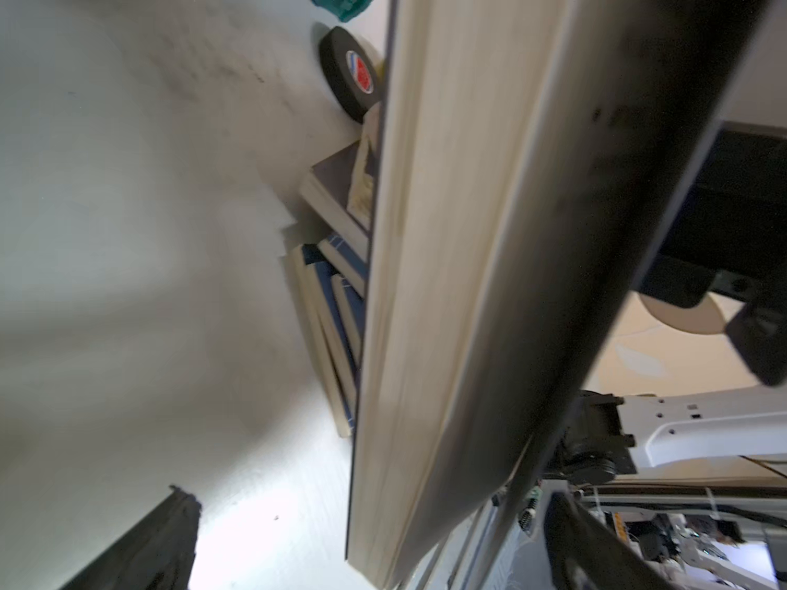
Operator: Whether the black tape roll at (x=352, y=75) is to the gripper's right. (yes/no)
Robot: no
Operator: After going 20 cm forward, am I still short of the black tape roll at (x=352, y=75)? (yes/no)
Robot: yes
